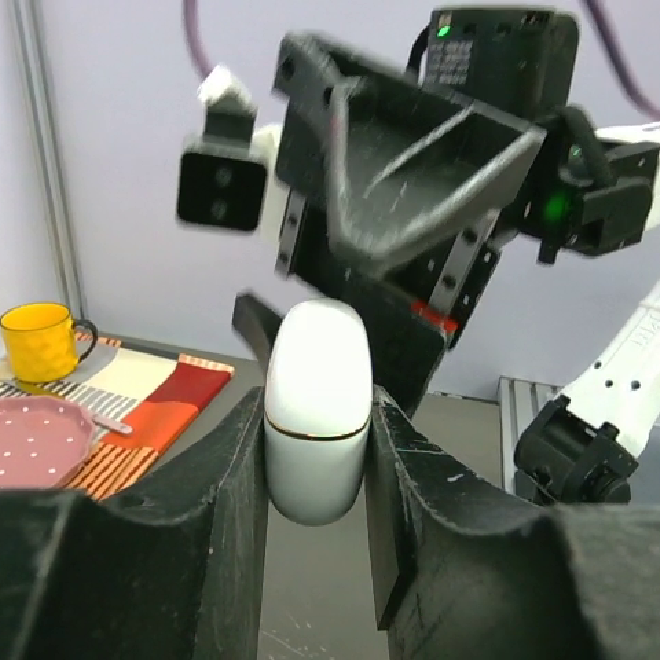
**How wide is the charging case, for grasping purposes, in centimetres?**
2.1

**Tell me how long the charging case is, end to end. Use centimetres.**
4.9

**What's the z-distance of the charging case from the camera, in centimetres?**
11.0

